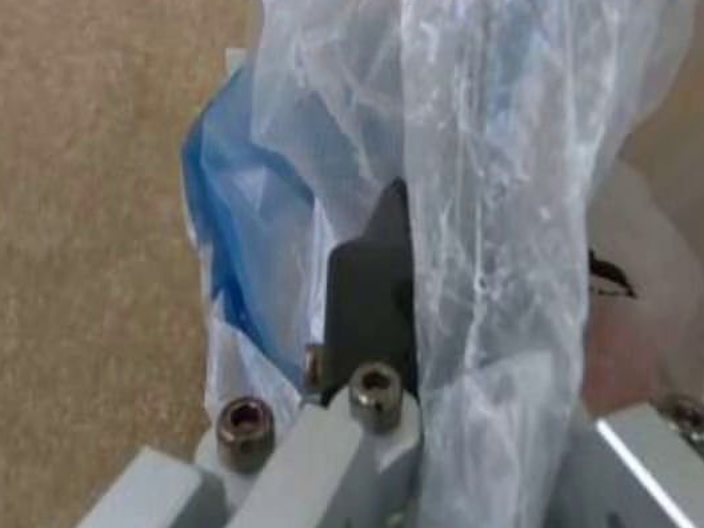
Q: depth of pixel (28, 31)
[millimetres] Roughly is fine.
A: Roughly 476 mm.
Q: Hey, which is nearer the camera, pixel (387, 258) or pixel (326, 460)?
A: Pixel (326, 460).
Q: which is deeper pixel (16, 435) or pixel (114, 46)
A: Pixel (114, 46).
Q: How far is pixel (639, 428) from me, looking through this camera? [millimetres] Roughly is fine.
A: Roughly 88 mm.
